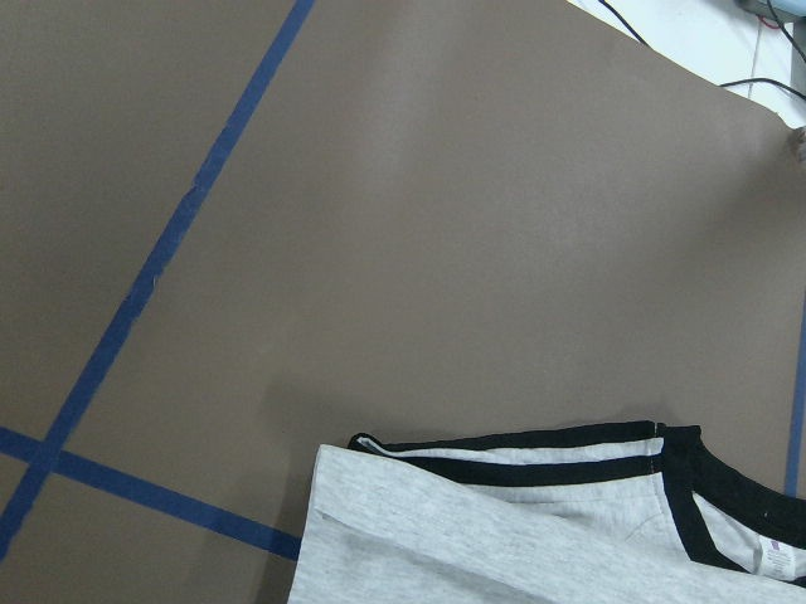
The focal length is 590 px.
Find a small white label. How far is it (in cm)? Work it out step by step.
Pixel: (776, 565)
Edge pixels: (776, 577), (779, 541)
Size in pixels = √((779 − 776)² + (577 − 541)²) = 36 px
Actual size ≈ 2.1 cm
Depth = focal length × actual size / size in pixels = 590 × 2.1 / 36 = 34.4 cm
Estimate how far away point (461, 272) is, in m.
0.339
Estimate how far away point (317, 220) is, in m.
0.323
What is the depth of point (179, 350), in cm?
28.4
